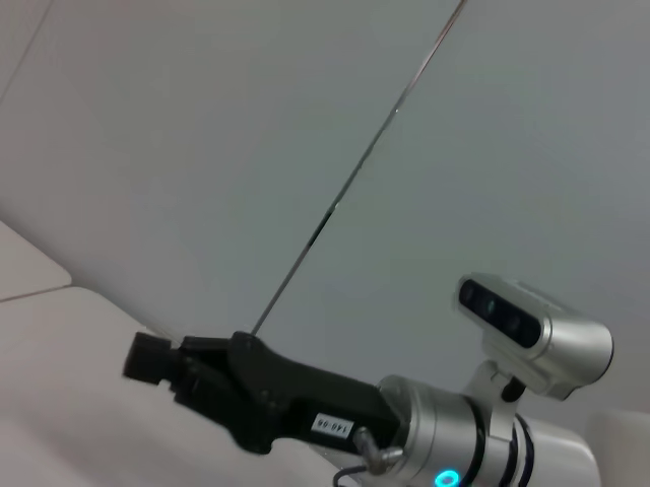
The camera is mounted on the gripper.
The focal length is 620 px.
Query: which is nearer, the spot at pixel (376, 413) or the spot at pixel (271, 37)
Result: spot at pixel (376, 413)
Query: which is nearer, the spot at pixel (78, 406) or the spot at pixel (222, 254)
Result: spot at pixel (78, 406)
Query: How far away does the spot at pixel (522, 217) sit from the point where this was shot? [metres] A rough figure will do.
Result: 0.59
Query: the depth at the spot at pixel (204, 444)? [metres] A rough figure will do.
Result: 0.54
Query: Distance of the spot at pixel (206, 465) from the lens? [metres] A rough figure will do.
Result: 0.52
Query: Kindly provide the distance between the spot at pixel (376, 413) and the spot at pixel (78, 406). [metres] A rough figure will do.
Result: 0.27
